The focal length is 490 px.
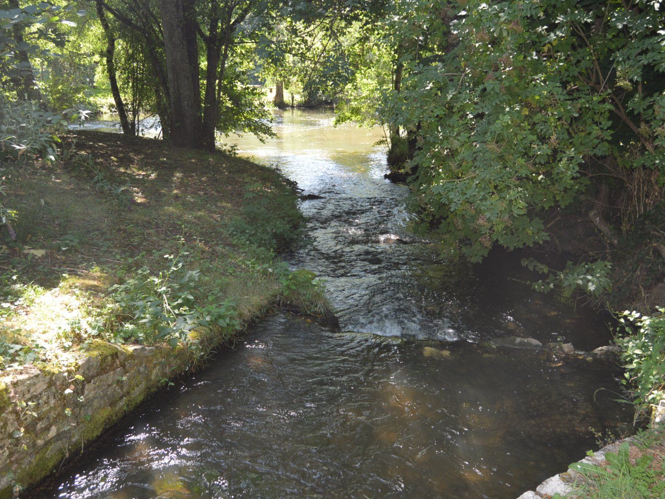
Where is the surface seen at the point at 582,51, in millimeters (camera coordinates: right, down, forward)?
(2718, -2155, 5365)

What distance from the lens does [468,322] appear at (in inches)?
258

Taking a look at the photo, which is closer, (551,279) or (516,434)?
(516,434)

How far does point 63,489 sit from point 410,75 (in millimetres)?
5373

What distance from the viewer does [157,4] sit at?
39.4 ft

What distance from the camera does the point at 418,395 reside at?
189 inches

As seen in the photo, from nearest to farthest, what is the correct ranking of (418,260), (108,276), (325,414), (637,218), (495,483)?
(495,483), (325,414), (108,276), (637,218), (418,260)

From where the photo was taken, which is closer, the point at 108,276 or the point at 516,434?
the point at 516,434

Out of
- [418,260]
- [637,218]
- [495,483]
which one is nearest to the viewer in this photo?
[495,483]

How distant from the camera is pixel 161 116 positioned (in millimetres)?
12768

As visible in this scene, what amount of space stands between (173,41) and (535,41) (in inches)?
317

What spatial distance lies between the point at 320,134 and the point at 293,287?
754 inches

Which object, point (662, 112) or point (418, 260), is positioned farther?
point (418, 260)

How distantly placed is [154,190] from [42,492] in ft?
20.2

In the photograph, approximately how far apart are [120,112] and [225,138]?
355 inches

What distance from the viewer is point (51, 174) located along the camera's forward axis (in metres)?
8.20

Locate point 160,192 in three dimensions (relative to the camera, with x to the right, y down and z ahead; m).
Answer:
(-3.11, -1.02, 8.78)

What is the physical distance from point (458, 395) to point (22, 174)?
6.33 meters

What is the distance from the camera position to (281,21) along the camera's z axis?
851cm

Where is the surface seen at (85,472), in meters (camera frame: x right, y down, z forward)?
(-1.85, 1.67, 3.67)

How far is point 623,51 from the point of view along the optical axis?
481 cm

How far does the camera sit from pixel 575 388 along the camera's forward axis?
16.3ft

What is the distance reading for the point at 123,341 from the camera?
14.4ft
